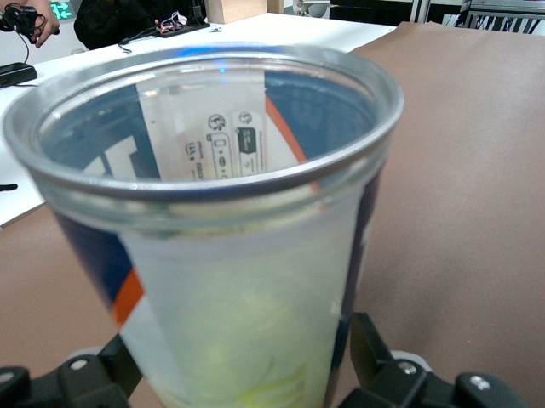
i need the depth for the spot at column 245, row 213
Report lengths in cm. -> 8.2
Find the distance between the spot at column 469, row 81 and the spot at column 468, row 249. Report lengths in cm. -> 48.9
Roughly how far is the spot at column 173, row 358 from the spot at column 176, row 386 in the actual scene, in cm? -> 1.8
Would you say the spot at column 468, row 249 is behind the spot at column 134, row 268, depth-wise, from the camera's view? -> Yep.
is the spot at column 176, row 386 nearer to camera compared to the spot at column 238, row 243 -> Nope.
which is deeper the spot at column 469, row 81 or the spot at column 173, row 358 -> spot at column 469, row 81
